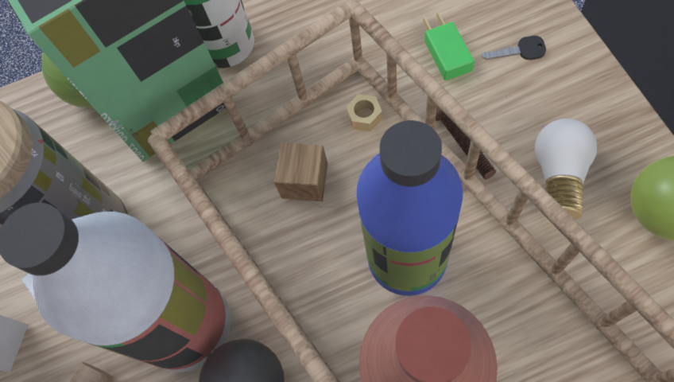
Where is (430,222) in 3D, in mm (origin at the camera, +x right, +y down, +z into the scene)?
(50, 17, 324)

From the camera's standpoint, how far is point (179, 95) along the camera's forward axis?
0.476m

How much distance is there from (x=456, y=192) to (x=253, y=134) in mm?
220

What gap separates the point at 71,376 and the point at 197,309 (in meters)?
0.143

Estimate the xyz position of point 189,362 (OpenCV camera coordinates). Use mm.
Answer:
(-101, 118, 419)

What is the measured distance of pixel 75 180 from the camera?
16.05 inches

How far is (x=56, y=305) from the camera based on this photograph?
29.5cm

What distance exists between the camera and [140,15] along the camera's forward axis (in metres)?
0.393

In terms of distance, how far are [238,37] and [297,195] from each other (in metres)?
0.147

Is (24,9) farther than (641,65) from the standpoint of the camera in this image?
No

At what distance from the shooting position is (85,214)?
0.422 m

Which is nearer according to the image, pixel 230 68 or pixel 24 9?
pixel 24 9

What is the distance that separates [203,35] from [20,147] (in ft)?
0.624

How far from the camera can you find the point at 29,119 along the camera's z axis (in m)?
0.380

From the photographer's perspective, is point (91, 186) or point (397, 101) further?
point (397, 101)

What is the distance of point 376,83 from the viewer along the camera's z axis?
1.664ft

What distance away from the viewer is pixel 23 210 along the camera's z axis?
0.271 meters

